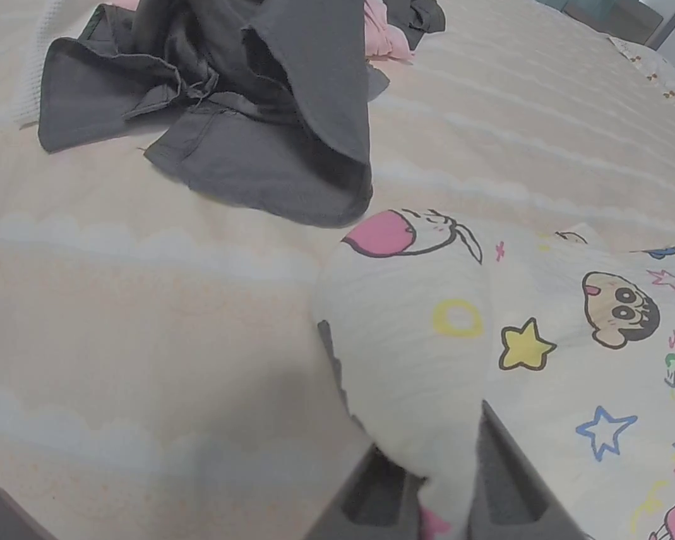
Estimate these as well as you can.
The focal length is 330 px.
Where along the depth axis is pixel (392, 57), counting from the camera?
0.27 m

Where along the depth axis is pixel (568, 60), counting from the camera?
0.44 m

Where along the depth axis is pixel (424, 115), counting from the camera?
0.23 m

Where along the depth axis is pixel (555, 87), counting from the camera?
0.33 m

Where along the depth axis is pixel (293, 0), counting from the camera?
0.12 m

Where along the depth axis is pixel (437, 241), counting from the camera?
0.09 m

